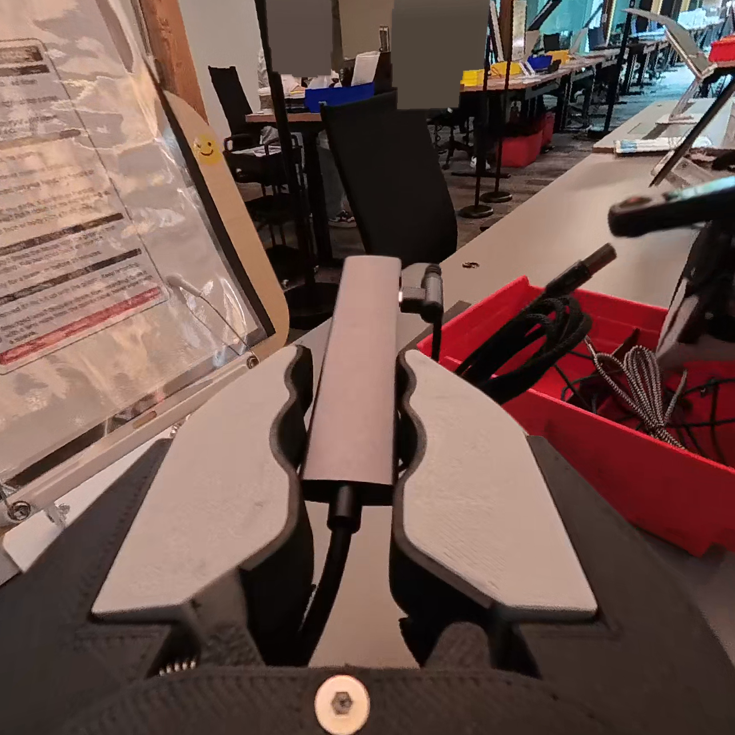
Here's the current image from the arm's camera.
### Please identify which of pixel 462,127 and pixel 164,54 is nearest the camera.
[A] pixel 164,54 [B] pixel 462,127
A

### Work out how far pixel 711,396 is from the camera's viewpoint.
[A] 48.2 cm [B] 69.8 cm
A

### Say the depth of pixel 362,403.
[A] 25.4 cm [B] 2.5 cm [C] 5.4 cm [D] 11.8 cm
D

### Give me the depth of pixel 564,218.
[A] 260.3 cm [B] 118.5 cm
B

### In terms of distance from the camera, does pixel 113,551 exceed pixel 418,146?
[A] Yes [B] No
B

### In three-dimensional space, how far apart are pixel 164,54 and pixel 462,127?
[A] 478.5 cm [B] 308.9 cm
B

